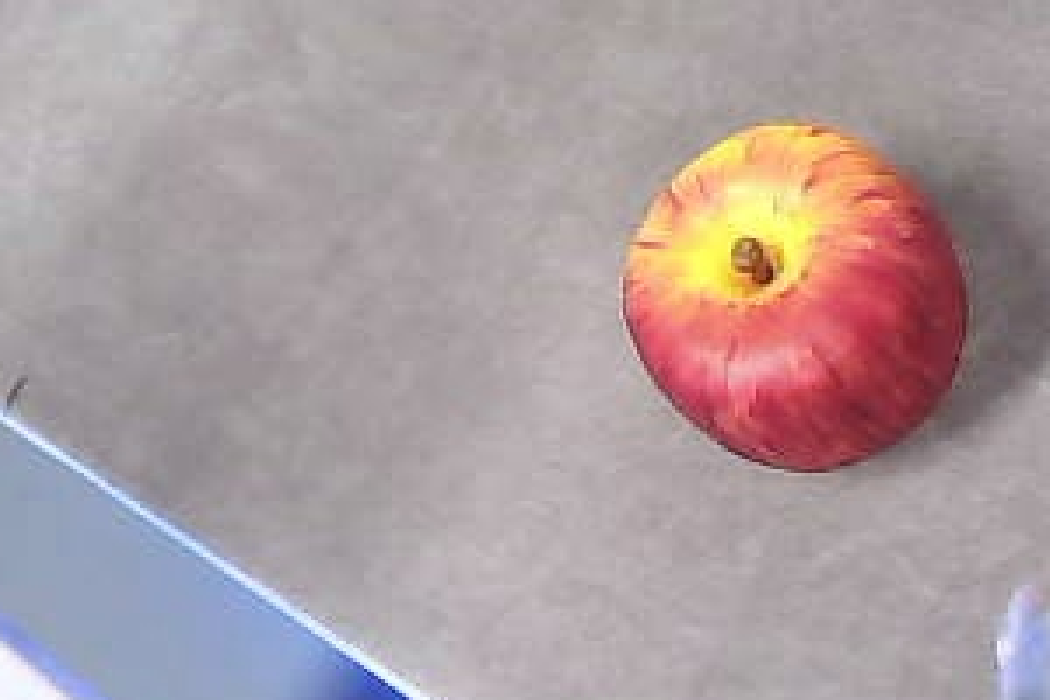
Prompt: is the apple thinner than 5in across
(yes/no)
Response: Yes

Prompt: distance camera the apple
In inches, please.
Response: 12.4in

